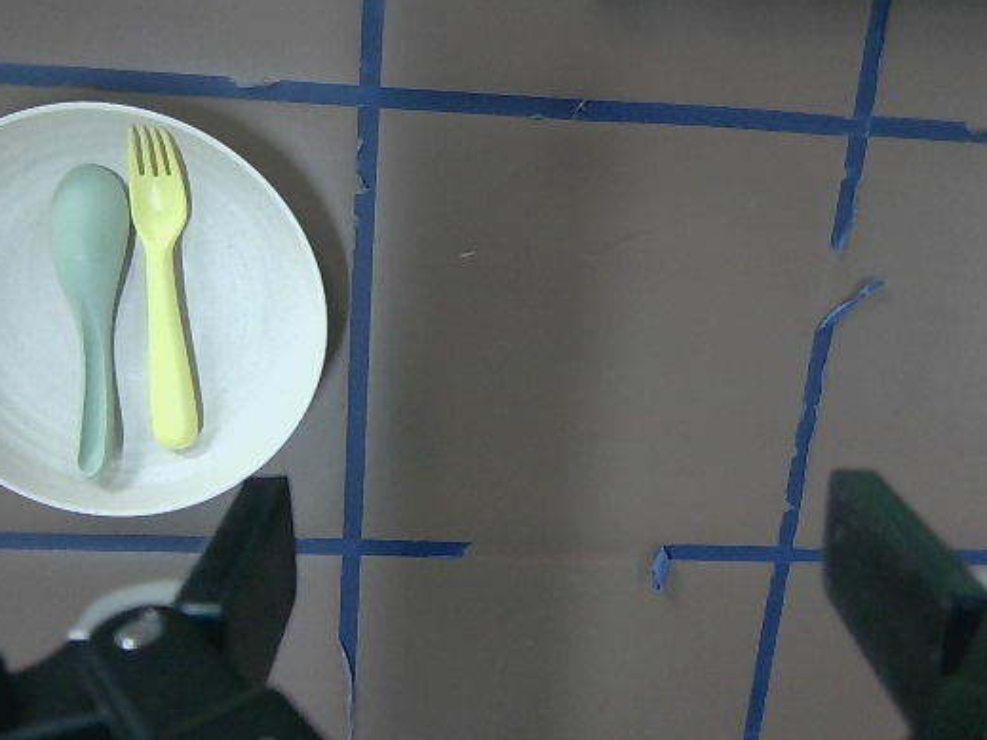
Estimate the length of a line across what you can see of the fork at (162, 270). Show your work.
Real span ~ 15.5 cm
Endpoints: (154, 129), (174, 448)
Span in pixels = sqrt((174 - 154)**2 + (448 - 129)**2) = 320 px
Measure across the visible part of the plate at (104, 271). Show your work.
Real span ~ 19.8 cm
Endpoints: (104, 103), (104, 514)
Span in pixels = 514 - 103 = 411 px
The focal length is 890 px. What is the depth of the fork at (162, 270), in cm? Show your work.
Distance from the camera = focal length * real span / span in pixels = 890 * 15.5 / 320 = 43.1 cm
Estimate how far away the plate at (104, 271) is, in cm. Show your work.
Distance from the camera = focal length * real span / span in pixels = 890 * 19.8 / 411 = 42.9 cm
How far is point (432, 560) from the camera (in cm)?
47.7
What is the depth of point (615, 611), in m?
0.493
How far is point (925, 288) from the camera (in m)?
0.458
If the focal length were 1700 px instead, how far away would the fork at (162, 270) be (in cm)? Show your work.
Distance from the camera = focal length * real span / span in pixels = 1700 * 15.5 / 320 = 82.3 cm
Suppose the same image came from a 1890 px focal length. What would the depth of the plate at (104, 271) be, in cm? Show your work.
Distance from the camera = focal length * real span / span in pixels = 1890 * 19.8 / 411 = 91.1 cm
